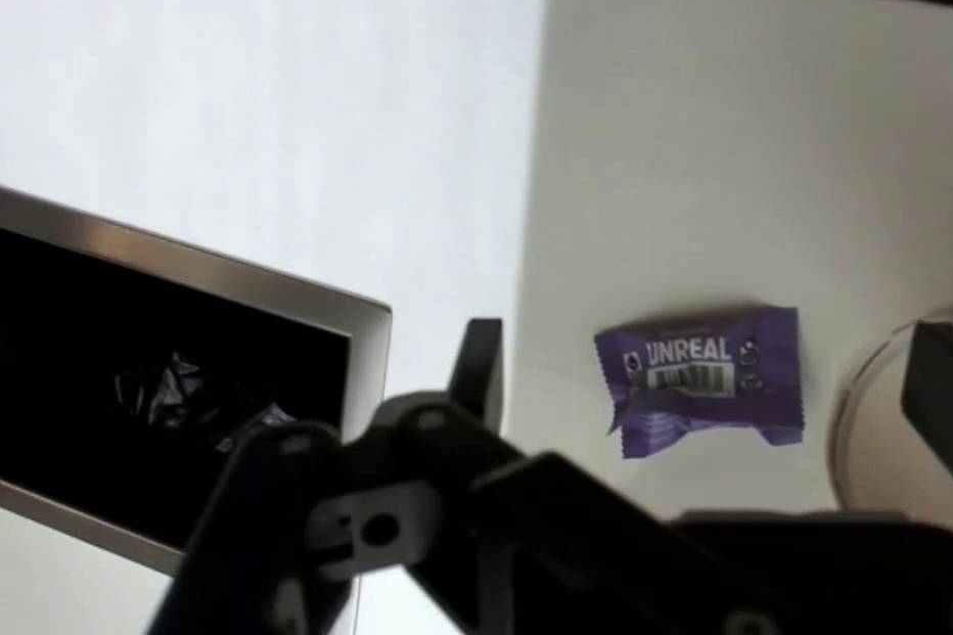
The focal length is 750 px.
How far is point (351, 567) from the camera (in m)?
0.113
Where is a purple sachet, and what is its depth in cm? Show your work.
Location: (704, 372)
Endpoints: (610, 391), (798, 374)
Span in the image = sqrt((798 - 610)^2 + (391 - 374)^2) = 189 px
Physical span: about 6.7 cm
Distance = focal length * physical span / span in the image = 750 * 6.7 / 189 = 26.6 cm
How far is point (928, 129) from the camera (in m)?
0.235
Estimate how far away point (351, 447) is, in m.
0.116
